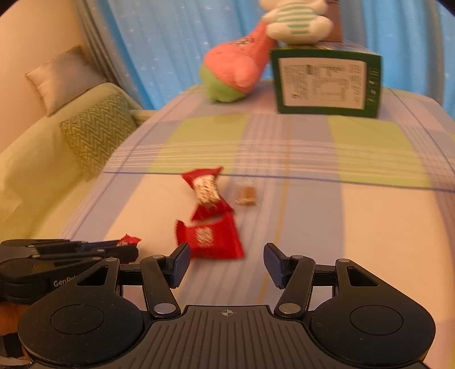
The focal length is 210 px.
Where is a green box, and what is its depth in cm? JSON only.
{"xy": [326, 77], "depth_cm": 29.5}
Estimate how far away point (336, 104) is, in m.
0.322
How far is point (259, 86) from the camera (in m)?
0.501
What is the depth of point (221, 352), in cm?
4.1
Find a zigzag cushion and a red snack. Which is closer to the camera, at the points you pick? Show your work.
Zigzag cushion: at (93, 133), depth: about 91.0 cm
Red snack: at (201, 180), depth: about 24.0 cm
Comparison: 24.0 < 91.0
Closer: red snack
